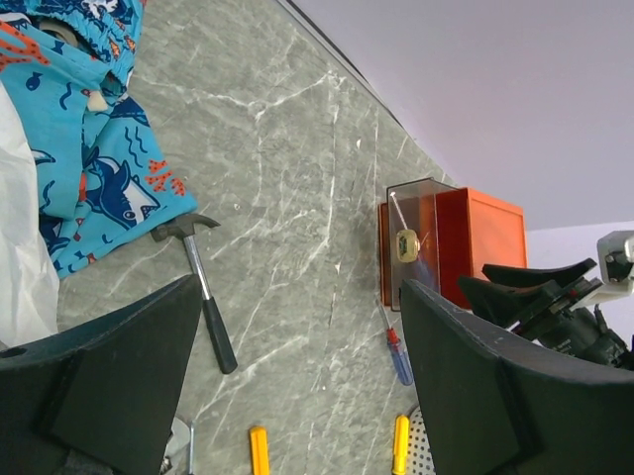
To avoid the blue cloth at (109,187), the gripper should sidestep right.
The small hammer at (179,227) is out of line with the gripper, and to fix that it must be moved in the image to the right.
